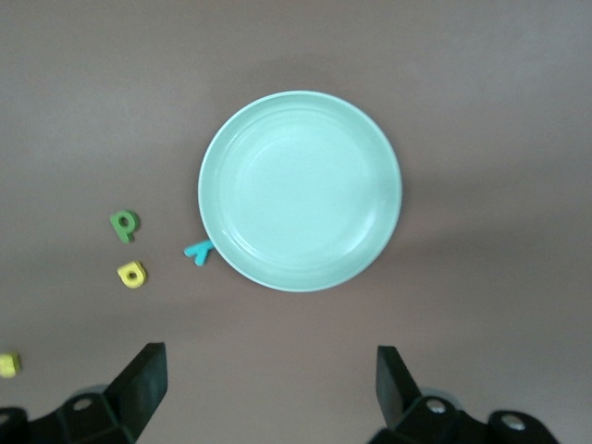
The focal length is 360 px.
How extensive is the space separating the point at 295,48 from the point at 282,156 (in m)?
0.104

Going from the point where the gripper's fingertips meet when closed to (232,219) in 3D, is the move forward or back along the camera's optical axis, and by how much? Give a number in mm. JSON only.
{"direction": "forward", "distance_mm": 211}

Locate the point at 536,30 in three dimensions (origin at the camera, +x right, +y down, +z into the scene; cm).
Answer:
(22.9, -18.5, 34.0)

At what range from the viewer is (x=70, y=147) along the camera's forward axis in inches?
14.30

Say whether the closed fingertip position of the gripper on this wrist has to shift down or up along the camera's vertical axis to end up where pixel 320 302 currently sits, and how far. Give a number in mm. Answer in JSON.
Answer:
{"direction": "down", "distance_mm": 29}

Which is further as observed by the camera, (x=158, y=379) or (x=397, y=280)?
(x=397, y=280)

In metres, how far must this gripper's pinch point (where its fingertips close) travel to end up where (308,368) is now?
0.281

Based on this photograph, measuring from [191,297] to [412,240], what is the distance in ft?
0.822

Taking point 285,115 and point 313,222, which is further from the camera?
point 313,222

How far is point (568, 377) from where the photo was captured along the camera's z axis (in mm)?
424

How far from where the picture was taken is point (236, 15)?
0.336 m

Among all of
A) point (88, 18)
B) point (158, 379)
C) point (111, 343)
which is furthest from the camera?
point (111, 343)

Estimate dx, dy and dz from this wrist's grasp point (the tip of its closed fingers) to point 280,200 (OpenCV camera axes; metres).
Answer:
(-0.007, -0.084, 0.209)

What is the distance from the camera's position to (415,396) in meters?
0.113

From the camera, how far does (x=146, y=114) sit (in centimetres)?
35.6

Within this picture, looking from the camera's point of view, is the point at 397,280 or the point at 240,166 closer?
the point at 240,166

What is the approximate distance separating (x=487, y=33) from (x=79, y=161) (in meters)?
0.425

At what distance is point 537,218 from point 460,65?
0.182 m

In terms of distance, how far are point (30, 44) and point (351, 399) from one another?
508 mm

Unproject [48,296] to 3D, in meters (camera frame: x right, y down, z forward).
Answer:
(-0.281, 0.082, 0.400)

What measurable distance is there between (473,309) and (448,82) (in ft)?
0.811

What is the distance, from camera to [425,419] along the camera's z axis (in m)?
0.099

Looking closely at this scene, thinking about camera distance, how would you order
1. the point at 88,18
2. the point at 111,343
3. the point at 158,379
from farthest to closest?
the point at 111,343, the point at 88,18, the point at 158,379

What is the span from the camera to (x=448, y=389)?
0.427 m

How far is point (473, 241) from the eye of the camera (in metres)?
0.386

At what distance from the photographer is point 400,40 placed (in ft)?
1.121

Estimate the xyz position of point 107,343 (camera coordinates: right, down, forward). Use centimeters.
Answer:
(-22.2, 14.0, 41.3)
